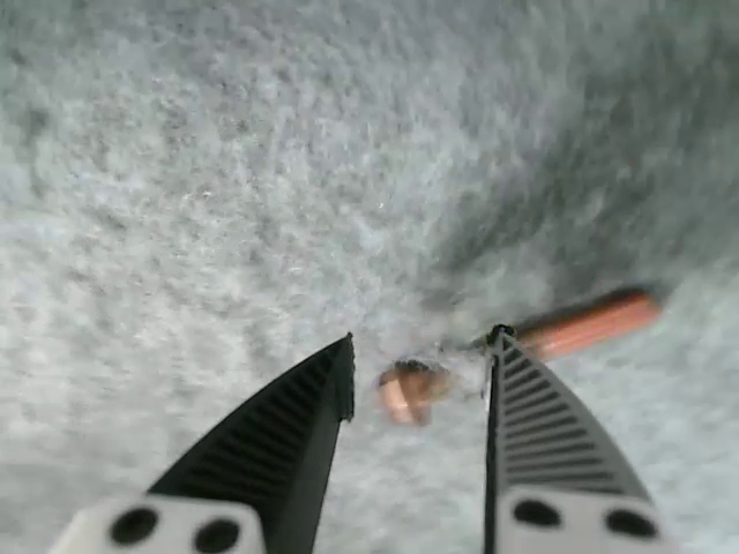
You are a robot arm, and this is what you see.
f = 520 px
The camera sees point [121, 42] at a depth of 12.4 centimetres.
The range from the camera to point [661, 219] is 12.9 centimetres.
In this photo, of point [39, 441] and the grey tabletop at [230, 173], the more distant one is point [39, 441].
